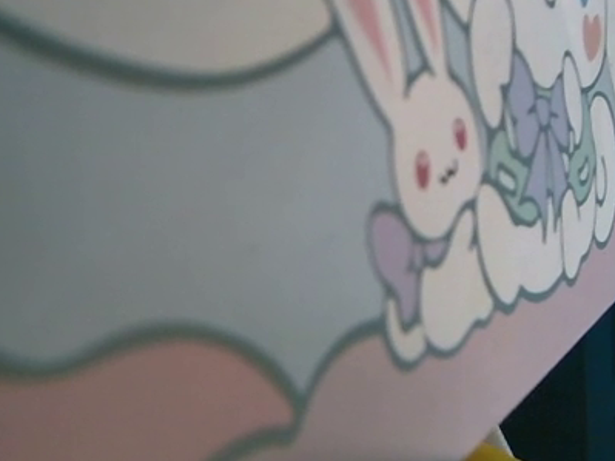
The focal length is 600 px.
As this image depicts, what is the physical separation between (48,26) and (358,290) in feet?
0.115

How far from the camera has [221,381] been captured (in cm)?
4.5

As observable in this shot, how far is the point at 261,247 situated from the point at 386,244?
0.056ft

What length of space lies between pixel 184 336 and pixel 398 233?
0.028m

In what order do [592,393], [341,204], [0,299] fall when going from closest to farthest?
[0,299], [341,204], [592,393]

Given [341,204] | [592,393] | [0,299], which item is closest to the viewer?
[0,299]

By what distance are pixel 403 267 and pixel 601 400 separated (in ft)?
1.970

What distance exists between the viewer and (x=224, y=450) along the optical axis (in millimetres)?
45

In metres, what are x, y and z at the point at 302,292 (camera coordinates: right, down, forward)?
(0.000, 0.005, 0.052)

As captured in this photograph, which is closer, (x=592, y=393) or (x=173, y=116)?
(x=173, y=116)

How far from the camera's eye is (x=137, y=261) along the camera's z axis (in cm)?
4.0

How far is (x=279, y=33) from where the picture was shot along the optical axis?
50mm

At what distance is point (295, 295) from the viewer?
0.168 ft

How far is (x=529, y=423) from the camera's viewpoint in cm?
59.5

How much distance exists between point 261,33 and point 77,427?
0.032 metres

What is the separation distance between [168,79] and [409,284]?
0.034 meters

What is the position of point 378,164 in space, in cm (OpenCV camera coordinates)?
(0.7, -0.7, 6.0)

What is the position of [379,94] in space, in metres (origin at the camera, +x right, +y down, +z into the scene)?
(0.007, -0.014, 0.060)

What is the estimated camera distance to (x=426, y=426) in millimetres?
67

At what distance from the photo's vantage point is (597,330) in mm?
586

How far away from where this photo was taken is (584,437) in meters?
0.579

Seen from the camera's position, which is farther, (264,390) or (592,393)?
(592,393)

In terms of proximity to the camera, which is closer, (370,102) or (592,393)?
(370,102)
